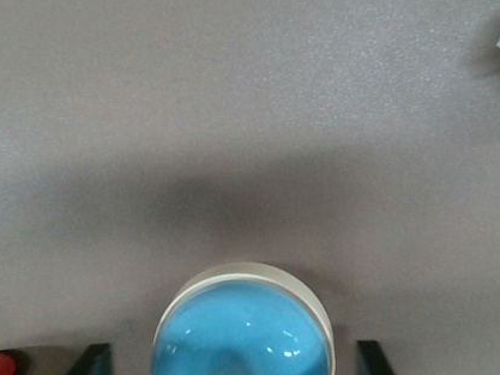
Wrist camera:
How far left/right must the TCP travel to sit in line with the blue bell at <241, 366>? I need it in millimetres. Tell me briefly.
=> 4mm to the right, approximately.
Estimate how far from the lens the blue bell at <241, 366> is. I need it in millimetres. Tell me briefly.
=> Maybe 132mm.
